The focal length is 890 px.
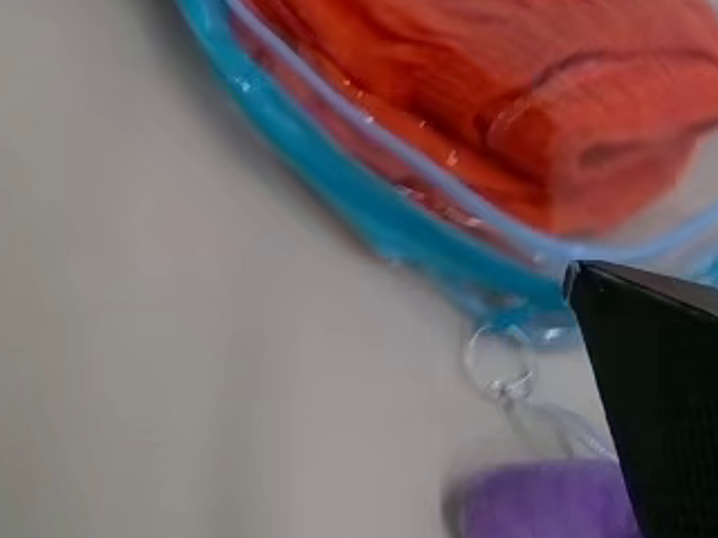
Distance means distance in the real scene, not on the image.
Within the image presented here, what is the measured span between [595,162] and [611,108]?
0.68 inches

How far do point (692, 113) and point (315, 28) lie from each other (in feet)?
0.387

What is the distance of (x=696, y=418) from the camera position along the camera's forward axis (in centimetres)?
8.2

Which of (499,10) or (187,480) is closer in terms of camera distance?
(187,480)

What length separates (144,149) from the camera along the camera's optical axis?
0.867 ft

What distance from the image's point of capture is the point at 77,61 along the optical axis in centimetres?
28.0

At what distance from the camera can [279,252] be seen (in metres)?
0.252

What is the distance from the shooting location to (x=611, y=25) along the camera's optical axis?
0.964 ft

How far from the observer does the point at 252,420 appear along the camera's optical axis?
222mm

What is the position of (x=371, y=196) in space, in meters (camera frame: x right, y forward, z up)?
(0.003, 0.252, 0.021)

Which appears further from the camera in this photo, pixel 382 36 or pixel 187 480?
pixel 382 36

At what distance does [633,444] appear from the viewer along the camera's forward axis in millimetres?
93

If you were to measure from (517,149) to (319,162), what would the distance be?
0.187 feet

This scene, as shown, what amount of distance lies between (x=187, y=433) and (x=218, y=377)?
1.8cm

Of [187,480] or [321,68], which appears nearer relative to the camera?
[187,480]

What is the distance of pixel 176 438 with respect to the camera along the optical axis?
216 millimetres

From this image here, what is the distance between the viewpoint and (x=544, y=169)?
0.263 metres

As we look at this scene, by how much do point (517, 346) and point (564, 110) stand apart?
7.0 cm

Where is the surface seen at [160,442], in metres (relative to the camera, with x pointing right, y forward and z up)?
(-0.048, 0.214, -0.042)

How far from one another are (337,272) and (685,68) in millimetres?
129

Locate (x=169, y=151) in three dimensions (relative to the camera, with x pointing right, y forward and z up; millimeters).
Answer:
(-58, 265, 36)
